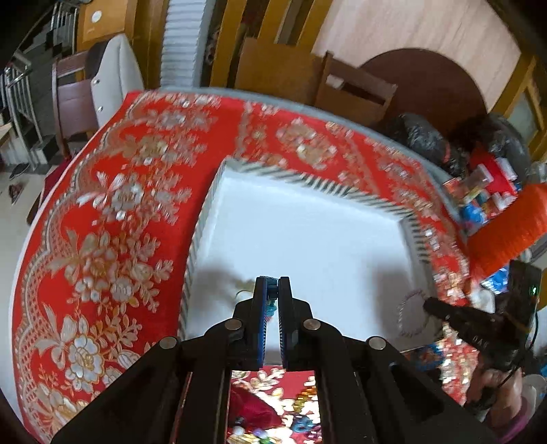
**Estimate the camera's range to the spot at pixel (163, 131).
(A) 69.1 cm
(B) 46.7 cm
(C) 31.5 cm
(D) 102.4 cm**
C

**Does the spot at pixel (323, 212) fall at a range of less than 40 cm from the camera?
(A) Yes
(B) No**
A

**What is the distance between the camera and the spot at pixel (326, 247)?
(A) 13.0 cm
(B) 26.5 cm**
B

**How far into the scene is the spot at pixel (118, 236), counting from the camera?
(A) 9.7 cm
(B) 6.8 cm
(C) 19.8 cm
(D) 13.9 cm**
C

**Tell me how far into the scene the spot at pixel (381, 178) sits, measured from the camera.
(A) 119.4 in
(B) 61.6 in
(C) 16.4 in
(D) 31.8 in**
C

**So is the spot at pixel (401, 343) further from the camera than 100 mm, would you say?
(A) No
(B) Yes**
B

